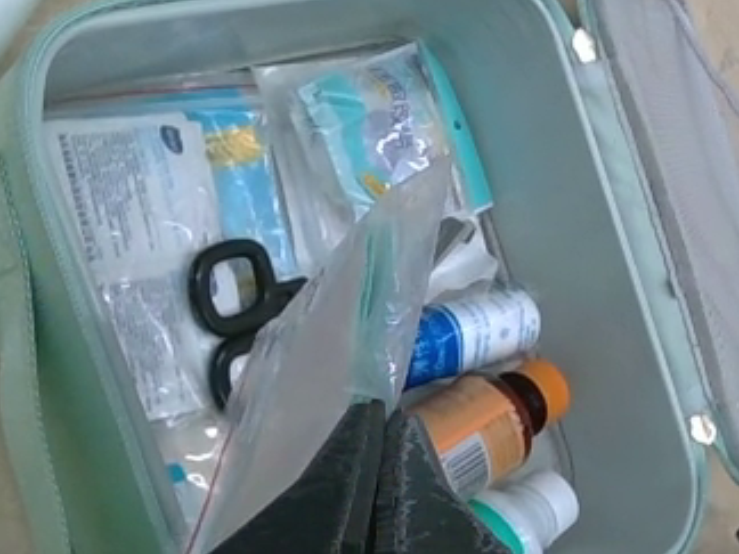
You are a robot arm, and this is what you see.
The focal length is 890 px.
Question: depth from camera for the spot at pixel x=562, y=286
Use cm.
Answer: About 38.3 centimeters from the camera.

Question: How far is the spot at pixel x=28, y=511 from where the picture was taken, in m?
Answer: I'd say 0.282 meters.

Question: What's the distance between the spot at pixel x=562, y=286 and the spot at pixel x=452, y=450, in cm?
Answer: I'd say 9.7 centimeters.

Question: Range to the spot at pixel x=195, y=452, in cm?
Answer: Its depth is about 29.0 centimeters.

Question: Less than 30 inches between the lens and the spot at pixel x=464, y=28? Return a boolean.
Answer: true

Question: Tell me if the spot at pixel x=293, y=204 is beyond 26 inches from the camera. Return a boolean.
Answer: false

